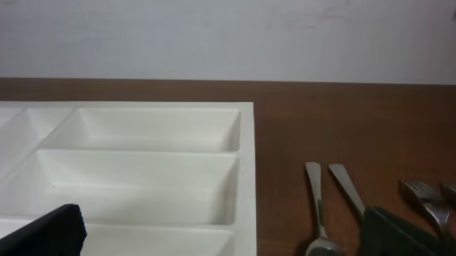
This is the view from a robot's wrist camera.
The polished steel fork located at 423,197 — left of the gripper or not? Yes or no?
No

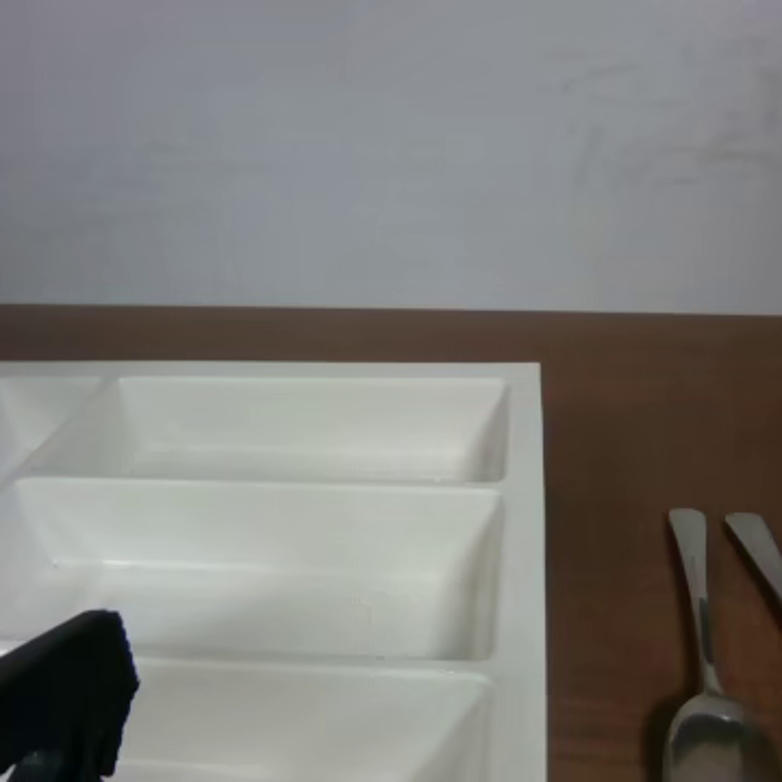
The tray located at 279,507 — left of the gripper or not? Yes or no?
Yes

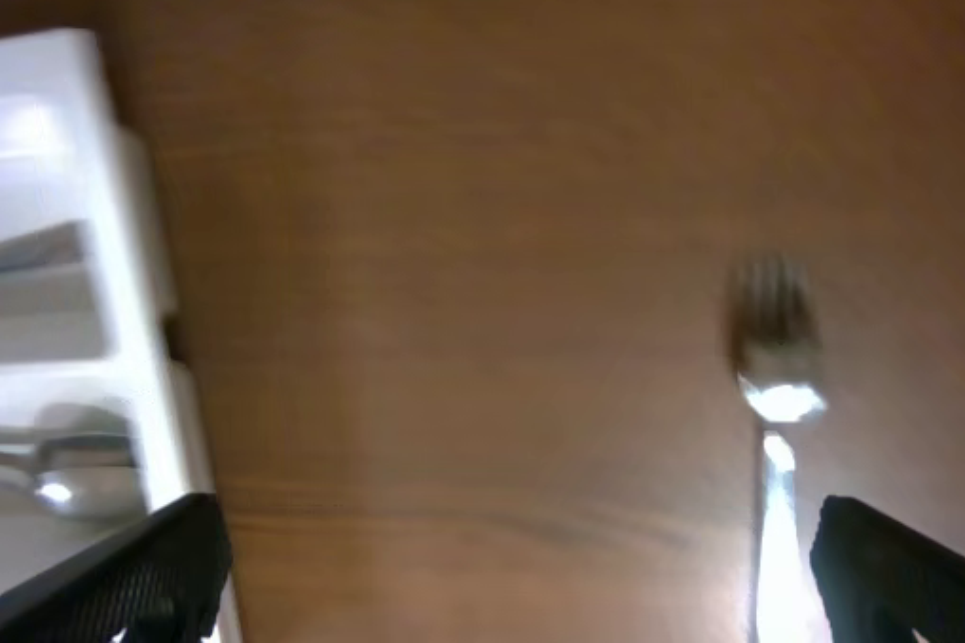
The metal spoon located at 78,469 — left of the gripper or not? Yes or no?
Yes

